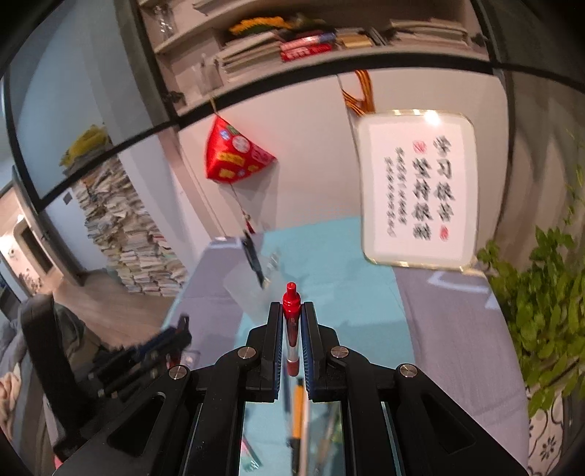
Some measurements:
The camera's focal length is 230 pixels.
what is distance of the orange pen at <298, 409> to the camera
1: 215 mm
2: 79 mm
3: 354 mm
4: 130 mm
1
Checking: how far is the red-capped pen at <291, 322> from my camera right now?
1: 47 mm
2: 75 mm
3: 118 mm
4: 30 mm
3
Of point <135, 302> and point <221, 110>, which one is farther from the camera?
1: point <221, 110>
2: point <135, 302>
2
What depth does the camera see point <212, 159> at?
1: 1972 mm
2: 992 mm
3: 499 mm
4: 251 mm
3
